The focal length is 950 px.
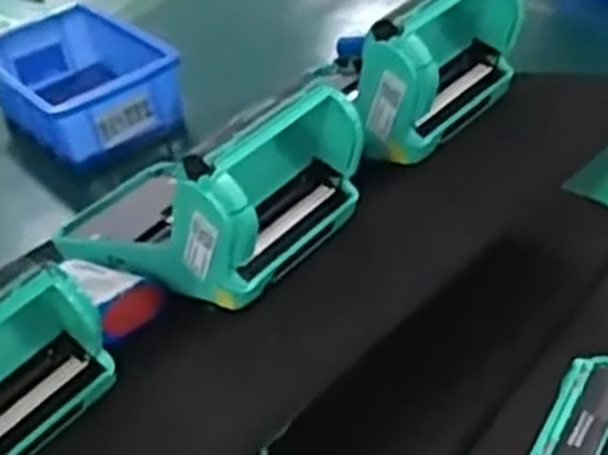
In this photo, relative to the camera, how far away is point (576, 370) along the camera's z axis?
0.35m

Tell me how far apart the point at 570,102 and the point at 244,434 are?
234 millimetres

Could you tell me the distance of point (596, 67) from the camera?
0.72 m

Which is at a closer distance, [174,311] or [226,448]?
[226,448]

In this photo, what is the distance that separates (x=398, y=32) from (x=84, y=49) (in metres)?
0.39

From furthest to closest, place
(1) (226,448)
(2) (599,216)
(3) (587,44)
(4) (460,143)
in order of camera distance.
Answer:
1. (3) (587,44)
2. (2) (599,216)
3. (4) (460,143)
4. (1) (226,448)

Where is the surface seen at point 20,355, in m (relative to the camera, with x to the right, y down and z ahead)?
(-0.103, 0.047, 0.354)

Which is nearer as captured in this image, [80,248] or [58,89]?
[80,248]

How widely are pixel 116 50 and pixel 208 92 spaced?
238mm

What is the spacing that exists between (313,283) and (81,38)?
42.3 cm

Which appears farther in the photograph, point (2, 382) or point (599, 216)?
point (599, 216)

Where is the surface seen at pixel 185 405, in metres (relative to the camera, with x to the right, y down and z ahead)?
(-0.040, 0.061, 0.325)

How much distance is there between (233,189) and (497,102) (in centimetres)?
16.4

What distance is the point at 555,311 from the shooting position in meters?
0.43

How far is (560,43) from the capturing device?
72.6 cm

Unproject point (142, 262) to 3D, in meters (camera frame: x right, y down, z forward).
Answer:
(-0.068, 0.015, 0.408)

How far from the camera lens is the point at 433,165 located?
0.43 metres

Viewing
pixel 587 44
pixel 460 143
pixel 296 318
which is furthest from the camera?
pixel 587 44

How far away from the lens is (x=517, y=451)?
403 millimetres

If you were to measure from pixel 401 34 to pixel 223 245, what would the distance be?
0.12 meters

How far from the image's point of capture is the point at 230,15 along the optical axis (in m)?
0.94

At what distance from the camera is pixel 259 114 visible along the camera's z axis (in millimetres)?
353

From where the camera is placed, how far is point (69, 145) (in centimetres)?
62.3
